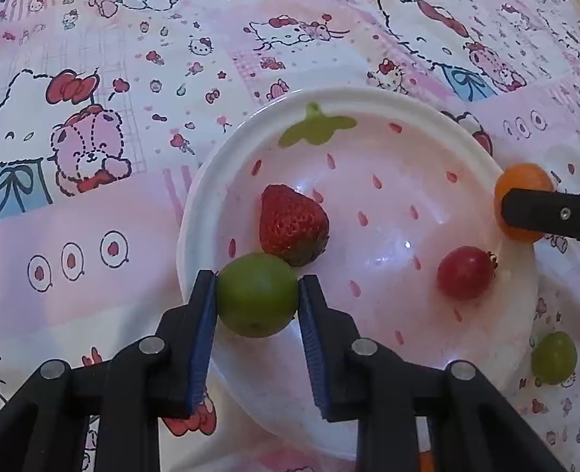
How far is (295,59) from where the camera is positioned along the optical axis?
0.657 feet

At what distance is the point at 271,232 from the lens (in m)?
0.150

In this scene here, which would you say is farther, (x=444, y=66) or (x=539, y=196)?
(x=444, y=66)

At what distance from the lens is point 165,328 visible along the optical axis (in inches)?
3.36

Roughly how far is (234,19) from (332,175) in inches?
6.04

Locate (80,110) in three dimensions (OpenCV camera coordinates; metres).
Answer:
(-0.125, -0.073, 0.160)

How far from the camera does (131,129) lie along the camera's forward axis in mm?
161

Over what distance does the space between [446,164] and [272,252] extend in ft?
0.422

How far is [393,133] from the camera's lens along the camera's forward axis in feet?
0.638

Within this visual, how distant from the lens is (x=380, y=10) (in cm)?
24.0

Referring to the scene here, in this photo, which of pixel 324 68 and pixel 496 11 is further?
pixel 496 11

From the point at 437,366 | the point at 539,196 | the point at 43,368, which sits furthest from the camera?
the point at 437,366

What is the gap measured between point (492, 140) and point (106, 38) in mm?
289

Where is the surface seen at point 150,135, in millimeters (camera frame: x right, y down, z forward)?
(-75, -53, 163)

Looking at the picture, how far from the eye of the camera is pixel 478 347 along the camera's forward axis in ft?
0.518

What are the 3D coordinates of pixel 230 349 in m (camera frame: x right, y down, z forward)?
(-0.024, 0.048, 0.131)

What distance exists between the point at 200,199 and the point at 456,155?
15.9cm

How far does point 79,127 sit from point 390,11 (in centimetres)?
27.1

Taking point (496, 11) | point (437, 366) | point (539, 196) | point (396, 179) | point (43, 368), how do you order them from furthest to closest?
point (496, 11), point (396, 179), point (437, 366), point (539, 196), point (43, 368)

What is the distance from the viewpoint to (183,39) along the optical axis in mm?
201

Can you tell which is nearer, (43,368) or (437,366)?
(43,368)

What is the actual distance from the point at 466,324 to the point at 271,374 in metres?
0.114

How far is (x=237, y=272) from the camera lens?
113mm
